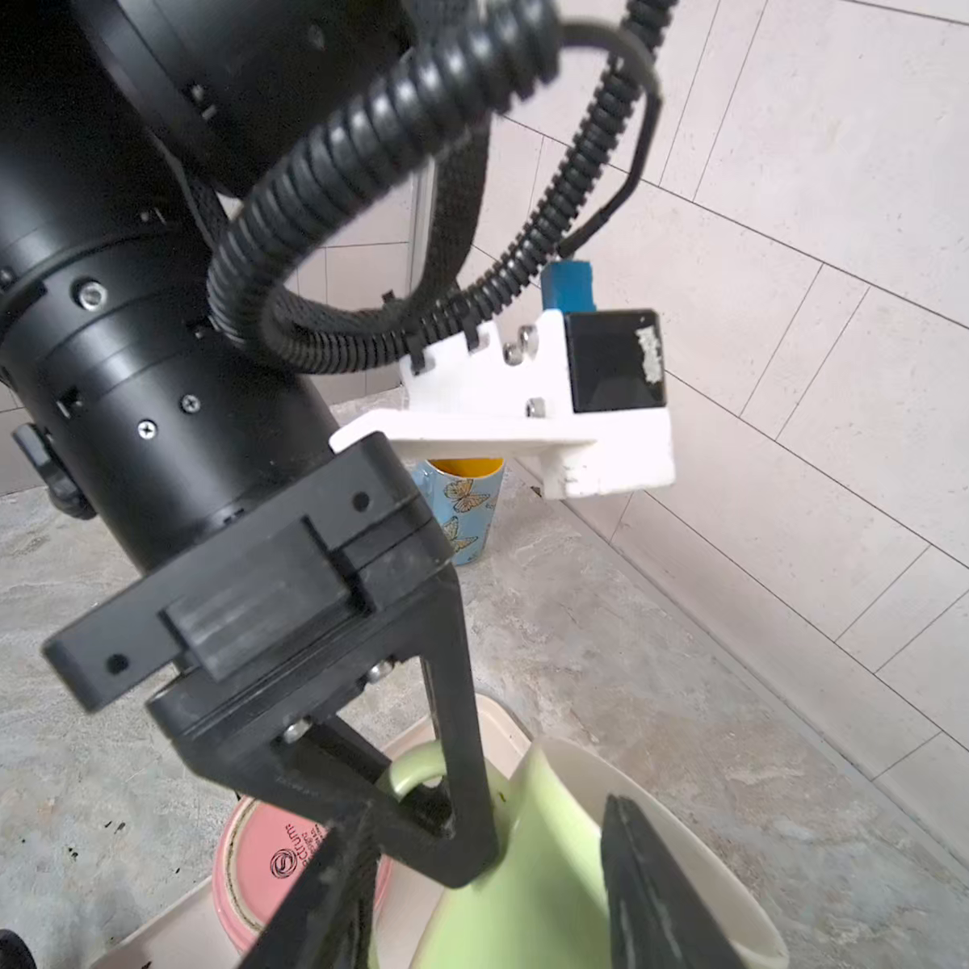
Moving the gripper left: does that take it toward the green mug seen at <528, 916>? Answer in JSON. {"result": false}
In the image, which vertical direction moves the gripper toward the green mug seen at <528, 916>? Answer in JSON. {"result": "down"}
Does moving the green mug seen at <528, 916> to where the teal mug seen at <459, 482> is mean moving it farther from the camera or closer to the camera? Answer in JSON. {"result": "farther"}
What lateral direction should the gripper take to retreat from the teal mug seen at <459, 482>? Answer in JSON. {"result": "right"}
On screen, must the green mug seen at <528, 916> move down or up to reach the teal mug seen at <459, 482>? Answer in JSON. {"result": "up"}
